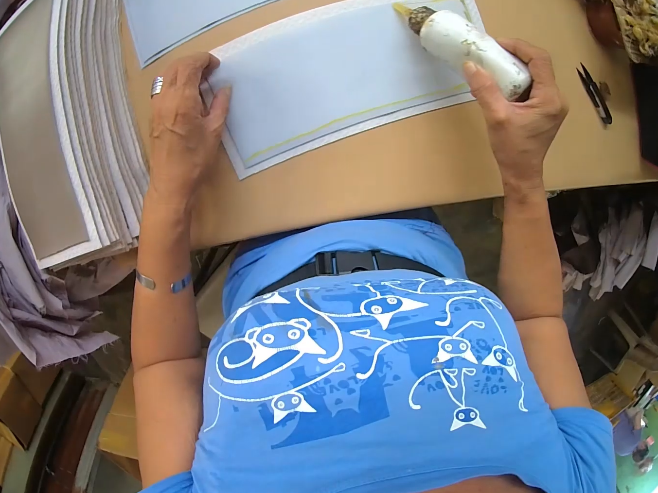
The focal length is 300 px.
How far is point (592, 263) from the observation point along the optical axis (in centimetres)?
64.5

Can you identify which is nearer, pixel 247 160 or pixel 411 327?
pixel 411 327

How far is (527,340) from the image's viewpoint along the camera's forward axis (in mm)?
218

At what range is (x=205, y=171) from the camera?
0.216 meters

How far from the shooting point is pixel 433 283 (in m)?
0.202

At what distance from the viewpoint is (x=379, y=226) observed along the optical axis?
0.942ft

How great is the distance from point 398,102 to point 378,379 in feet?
0.772

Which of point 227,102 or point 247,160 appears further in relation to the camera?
point 247,160

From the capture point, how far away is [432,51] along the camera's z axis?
7.74 inches

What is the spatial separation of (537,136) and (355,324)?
0.598 ft

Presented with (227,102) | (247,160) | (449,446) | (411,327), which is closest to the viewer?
(449,446)

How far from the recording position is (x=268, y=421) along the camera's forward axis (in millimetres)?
145

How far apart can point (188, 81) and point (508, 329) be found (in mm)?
295

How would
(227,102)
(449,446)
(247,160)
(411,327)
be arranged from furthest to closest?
(247,160), (227,102), (411,327), (449,446)

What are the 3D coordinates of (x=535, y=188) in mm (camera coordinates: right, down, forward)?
(164, -49, 194)

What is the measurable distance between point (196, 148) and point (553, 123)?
26.1cm

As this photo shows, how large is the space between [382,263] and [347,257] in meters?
0.031

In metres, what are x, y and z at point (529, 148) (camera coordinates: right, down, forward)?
(0.143, -0.073, 0.171)

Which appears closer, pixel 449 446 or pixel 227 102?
pixel 449 446

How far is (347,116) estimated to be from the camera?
0.256m

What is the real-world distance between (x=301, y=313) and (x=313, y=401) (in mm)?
56

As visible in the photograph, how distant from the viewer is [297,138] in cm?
26.1

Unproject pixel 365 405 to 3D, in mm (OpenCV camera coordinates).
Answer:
(19, 89, 149)
